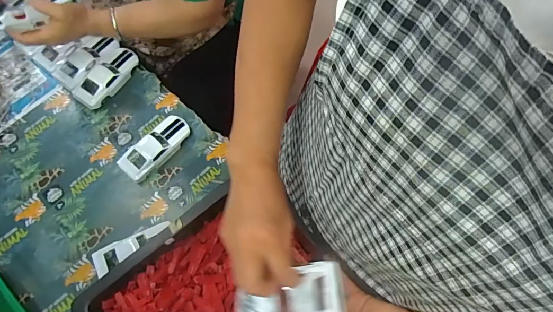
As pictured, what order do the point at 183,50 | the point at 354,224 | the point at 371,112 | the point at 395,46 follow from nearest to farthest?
1. the point at 395,46
2. the point at 371,112
3. the point at 354,224
4. the point at 183,50

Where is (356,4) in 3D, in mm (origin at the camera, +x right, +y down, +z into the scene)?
(39, -74, 181)

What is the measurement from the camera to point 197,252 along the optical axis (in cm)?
55.0

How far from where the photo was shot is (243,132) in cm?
38.9

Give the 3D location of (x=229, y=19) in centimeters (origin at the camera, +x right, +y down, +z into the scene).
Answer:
(-10.9, -31.3, 85.2)

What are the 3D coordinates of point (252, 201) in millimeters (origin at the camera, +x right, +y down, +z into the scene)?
(-23, 44, 360)

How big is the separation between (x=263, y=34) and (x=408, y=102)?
0.24 metres

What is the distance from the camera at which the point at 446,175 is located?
18.1cm

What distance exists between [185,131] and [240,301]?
0.33m

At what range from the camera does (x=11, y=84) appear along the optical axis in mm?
677

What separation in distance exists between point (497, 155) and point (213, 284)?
46.1 centimetres

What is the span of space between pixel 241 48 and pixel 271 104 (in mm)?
65

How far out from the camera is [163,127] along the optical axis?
0.65 meters

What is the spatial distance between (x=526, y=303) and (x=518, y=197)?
6.3cm

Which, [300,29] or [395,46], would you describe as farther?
[300,29]

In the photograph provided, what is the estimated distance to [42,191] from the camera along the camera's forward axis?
2.024 feet

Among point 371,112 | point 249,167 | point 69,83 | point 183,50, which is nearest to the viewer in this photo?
point 371,112

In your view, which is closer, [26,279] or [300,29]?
[300,29]

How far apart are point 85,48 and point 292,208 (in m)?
0.50

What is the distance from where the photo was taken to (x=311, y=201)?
15.61 inches

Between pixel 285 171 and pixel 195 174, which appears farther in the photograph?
pixel 195 174

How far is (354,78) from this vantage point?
194mm

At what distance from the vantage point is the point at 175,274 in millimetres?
530
